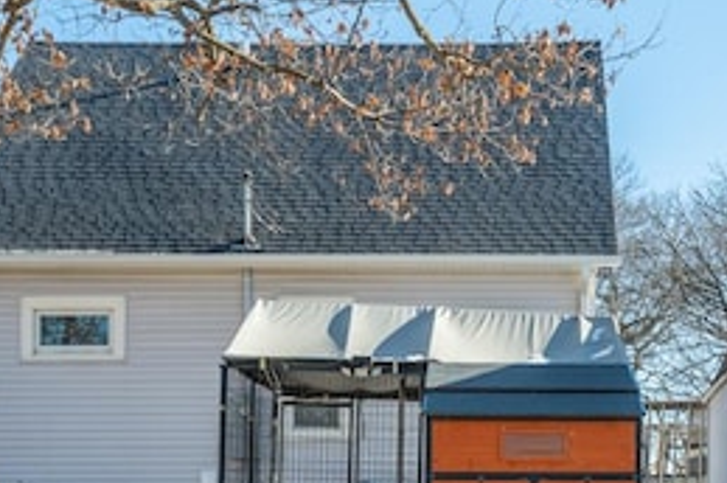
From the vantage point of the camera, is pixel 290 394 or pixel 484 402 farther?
pixel 290 394

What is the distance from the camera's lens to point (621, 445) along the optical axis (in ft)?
36.9

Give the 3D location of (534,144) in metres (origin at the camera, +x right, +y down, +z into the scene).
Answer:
(2.12, -1.20, 19.15)

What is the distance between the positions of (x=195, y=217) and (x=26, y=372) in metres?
2.66

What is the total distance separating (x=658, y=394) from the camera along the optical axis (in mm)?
34281

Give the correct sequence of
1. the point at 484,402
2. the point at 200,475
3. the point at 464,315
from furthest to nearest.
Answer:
the point at 200,475 → the point at 464,315 → the point at 484,402

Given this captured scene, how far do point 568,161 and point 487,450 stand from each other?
8.70m

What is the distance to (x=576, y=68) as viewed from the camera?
1153 cm

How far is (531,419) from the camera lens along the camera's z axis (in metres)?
11.3

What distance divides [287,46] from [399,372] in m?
2.89

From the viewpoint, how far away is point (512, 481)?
11.3 meters

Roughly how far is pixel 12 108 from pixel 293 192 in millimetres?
6655

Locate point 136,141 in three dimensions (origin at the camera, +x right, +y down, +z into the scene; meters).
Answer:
(-2.89, -1.26, 20.51)

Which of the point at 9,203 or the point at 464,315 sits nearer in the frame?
the point at 464,315

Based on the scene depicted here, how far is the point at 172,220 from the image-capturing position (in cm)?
1887

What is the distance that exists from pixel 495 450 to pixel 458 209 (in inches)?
300

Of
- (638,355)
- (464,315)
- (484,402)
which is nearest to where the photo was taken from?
(484,402)

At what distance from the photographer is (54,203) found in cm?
1920

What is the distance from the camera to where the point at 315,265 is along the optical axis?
18184 mm

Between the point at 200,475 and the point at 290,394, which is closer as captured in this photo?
the point at 290,394

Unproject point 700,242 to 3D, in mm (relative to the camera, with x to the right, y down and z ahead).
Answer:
(8022, -1, 36324)

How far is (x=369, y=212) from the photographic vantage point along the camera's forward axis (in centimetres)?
1888

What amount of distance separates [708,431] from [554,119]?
455cm
